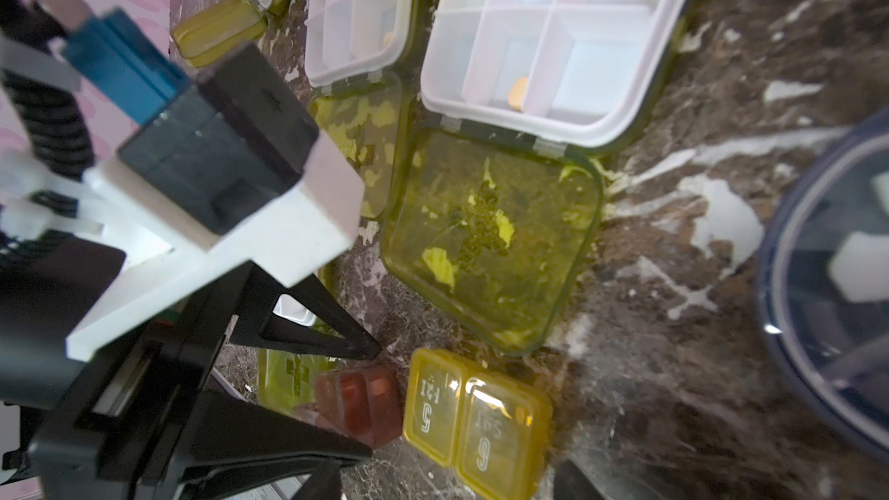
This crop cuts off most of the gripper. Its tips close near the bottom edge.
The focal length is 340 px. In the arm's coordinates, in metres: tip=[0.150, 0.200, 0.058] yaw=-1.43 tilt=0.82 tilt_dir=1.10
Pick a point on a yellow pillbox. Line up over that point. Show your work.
Yellow pillbox: pixel (479, 432)
Going straight down, the gripper lands at: (500, 442)
Offset right in the picture ≈ -0.009 m
Offset up in the picture ≈ 0.001 m
Picture right, in the arm's axes = (cos(yaw), sin(yaw)) = (cos(-1.43), sin(-1.43)) = (0.140, -0.990)
Picture up, in the arm's axes = (-sin(yaw), cos(yaw)) = (0.990, 0.140)
Move = offset right × picture right + offset up × picture up = -0.009 × (0.140, -0.990) + 0.001 × (0.990, 0.140) = (0.000, 0.009) m
Target = tip + move = (0.150, 0.200) + (0.000, 0.009) = (0.150, 0.209) m
Length of the move = √(0.000² + 0.009²) = 0.009 m
Lined up before the move (within 0.02 m)? 0.009 < 0.02, so yes
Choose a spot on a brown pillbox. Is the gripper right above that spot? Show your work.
Brown pillbox: pixel (355, 410)
Going straight down, the gripper lands at: (500, 442)
Offset right in the picture ≈ -0.088 m
Offset up in the picture ≈ -0.012 m, after correcting for the viewing angle (in raw pixels, the point is above the landing spot)
Picture right, in the arm's axes = (cos(yaw), sin(yaw)) = (cos(-1.43), sin(-1.43)) = (0.140, -0.990)
Picture up, in the arm's axes = (-sin(yaw), cos(yaw)) = (0.990, 0.140)
Move = offset right × picture right + offset up × picture up = -0.088 × (0.140, -0.990) + (-0.012) × (0.990, 0.140) = (-0.024, 0.085) m
Target = tip + move = (0.150, 0.200) + (-0.024, 0.085) = (0.126, 0.285) m
Length of the move = √((-0.024)² + 0.085²) = 0.088 m
Lined up (within 0.02 m)? 0.088 ≥ 0.02, so no
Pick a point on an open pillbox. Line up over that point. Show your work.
Open pillbox: pixel (538, 52)
Going straight down, the gripper lands at: (500, 442)
Offset right in the picture ≈ 0.010 m
Offset up in the picture ≈ 0.121 m
Picture right, in the arm's axes = (cos(yaw), sin(yaw)) = (cos(-1.43), sin(-1.43)) = (0.140, -0.990)
Picture up, in the arm's axes = (-sin(yaw), cos(yaw)) = (0.990, 0.140)
Move = offset right × picture right + offset up × picture up = 0.010 × (0.140, -0.990) + 0.121 × (0.990, 0.140) = (0.121, 0.007) m
Target = tip + move = (0.150, 0.200) + (0.121, 0.007) = (0.271, 0.207) m
Length of the move = √(0.121² + 0.007²) = 0.121 m
Lined up before the move (within 0.02 m)? 0.121 ≥ 0.02, so no
